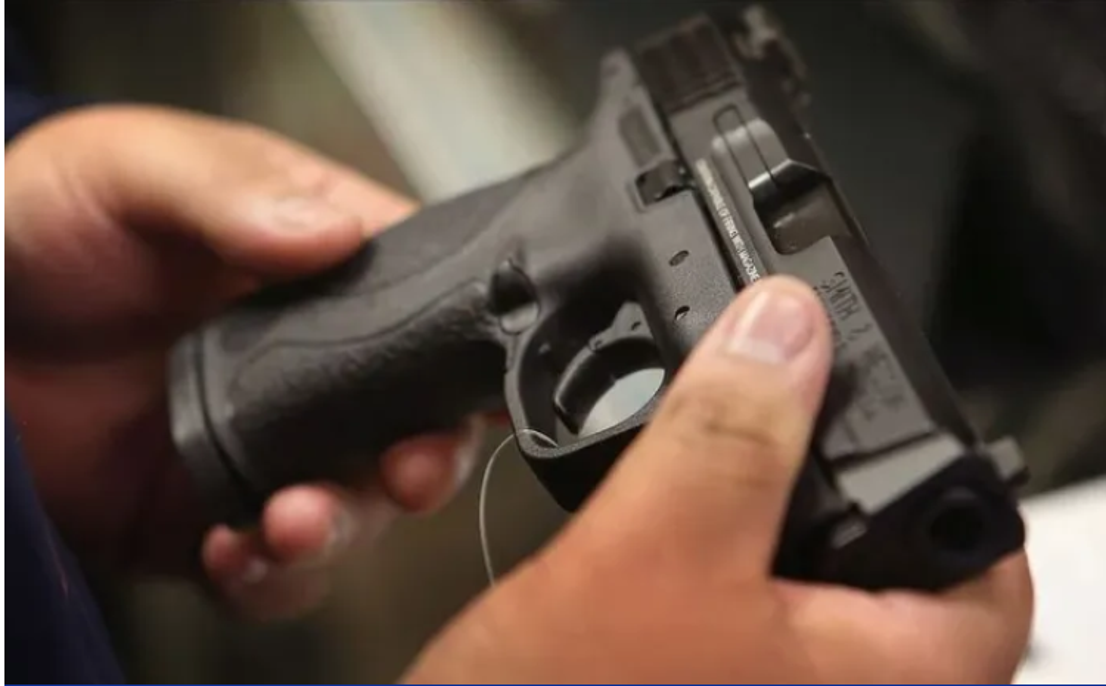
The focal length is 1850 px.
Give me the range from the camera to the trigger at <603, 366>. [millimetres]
403 millimetres
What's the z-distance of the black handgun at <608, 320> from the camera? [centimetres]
40.8 centimetres
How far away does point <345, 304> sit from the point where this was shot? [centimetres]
42.7 centimetres
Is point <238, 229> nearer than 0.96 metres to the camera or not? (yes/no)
yes
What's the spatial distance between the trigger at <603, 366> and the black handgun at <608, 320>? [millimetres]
12 millimetres
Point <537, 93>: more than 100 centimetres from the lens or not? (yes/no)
no
